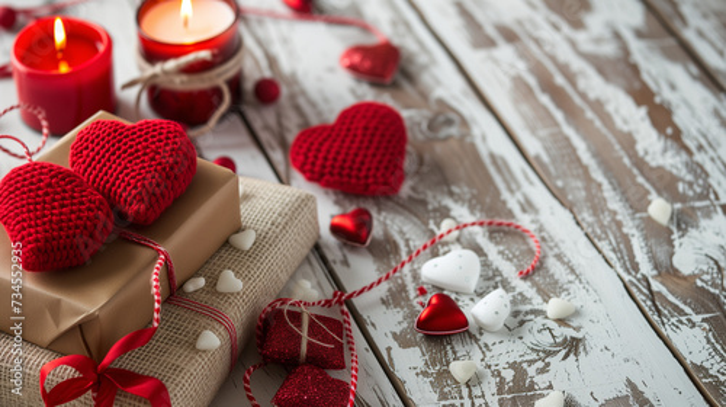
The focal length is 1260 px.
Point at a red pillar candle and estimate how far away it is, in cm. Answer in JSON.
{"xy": [63, 71], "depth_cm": 78.8}
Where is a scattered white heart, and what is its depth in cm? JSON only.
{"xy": [453, 271], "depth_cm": 74.8}
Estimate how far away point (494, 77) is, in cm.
89.6
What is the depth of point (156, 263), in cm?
66.1
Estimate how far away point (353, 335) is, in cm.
72.6
